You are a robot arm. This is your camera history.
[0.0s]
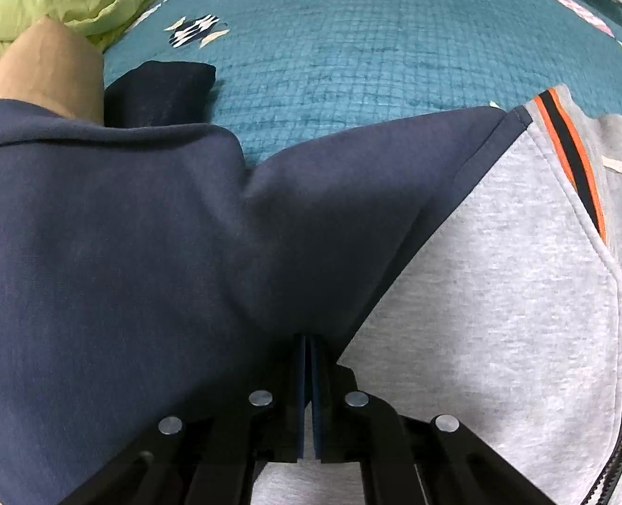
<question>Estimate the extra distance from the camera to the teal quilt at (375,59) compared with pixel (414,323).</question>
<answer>5.6 cm</answer>
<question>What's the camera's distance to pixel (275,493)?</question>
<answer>9.3 cm</answer>
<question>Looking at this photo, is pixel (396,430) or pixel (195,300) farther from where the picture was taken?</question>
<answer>pixel (195,300)</answer>
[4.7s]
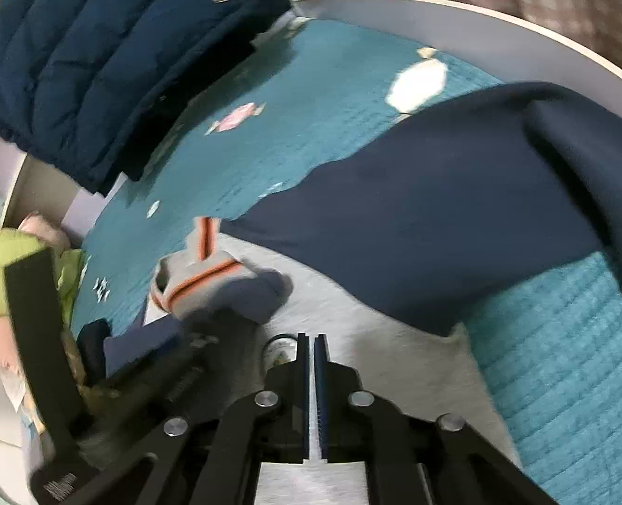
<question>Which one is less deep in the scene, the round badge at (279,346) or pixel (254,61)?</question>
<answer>the round badge at (279,346)</answer>
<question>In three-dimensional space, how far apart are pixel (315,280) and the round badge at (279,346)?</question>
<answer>5.7 cm</answer>
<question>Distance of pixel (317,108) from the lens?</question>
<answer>34.3 cm</answer>
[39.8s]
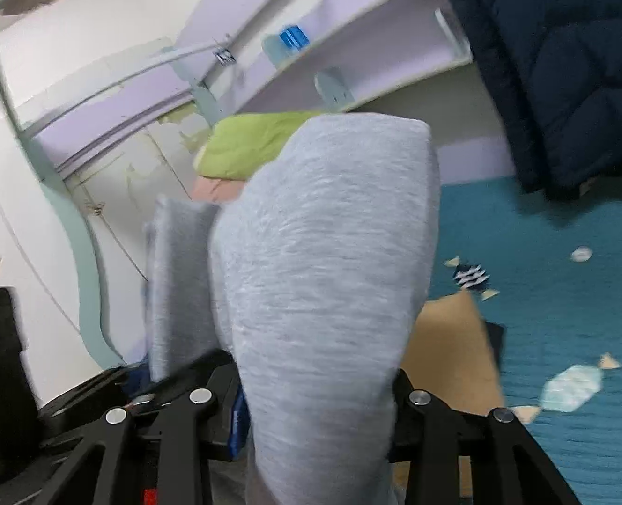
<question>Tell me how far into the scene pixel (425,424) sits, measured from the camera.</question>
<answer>6.3 cm</answer>
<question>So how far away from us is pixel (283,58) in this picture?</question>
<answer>82.6 cm</answer>
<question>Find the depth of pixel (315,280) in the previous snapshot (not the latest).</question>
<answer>22.0 cm</answer>
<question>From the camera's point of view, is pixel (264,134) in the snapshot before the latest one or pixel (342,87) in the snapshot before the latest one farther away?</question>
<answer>pixel (264,134) in the snapshot before the latest one</answer>
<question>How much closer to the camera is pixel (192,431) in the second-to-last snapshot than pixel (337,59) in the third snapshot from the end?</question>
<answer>10.6 cm</answer>
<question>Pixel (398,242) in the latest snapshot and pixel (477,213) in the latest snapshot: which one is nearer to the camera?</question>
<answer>pixel (398,242) in the latest snapshot</answer>
